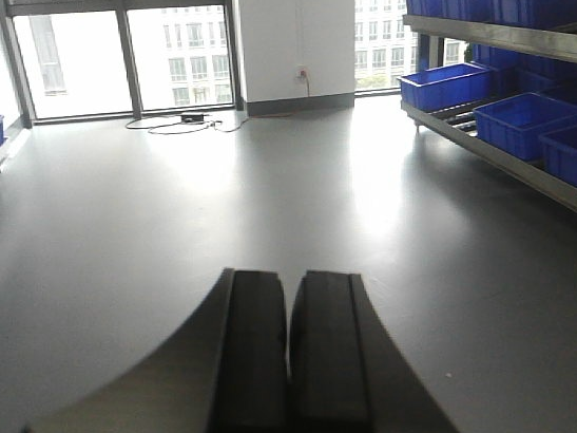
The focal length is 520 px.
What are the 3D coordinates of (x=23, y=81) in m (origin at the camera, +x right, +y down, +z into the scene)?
(-1.933, -0.983, 3.761)

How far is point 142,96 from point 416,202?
2572 millimetres

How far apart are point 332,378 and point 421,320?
5.256ft

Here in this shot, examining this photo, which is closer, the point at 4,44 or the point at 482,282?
the point at 482,282

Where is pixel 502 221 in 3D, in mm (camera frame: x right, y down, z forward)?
(871, 18, 2169)

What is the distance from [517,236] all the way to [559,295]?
1.277ft

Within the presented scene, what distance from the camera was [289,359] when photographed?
9.4cm

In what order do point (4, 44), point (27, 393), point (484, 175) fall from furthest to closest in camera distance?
point (4, 44)
point (484, 175)
point (27, 393)

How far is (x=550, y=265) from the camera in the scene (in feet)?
6.110

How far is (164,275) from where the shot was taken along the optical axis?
1881 mm

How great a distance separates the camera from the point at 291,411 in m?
0.082

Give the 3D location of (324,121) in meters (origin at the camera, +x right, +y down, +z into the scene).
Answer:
(0.264, -0.694, 3.815)

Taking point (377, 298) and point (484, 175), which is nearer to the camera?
point (377, 298)

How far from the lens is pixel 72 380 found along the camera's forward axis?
143.0 cm

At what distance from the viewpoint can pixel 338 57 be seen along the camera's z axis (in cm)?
408.0

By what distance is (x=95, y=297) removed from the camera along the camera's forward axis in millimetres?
1768

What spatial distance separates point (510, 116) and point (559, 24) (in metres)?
0.606

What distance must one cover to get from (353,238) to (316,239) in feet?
0.482

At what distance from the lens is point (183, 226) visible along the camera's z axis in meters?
2.237

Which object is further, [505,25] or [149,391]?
[505,25]

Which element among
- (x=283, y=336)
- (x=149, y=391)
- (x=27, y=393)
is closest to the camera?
(x=149, y=391)

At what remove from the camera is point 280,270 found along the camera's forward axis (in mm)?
1878

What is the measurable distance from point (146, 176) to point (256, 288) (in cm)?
285.1
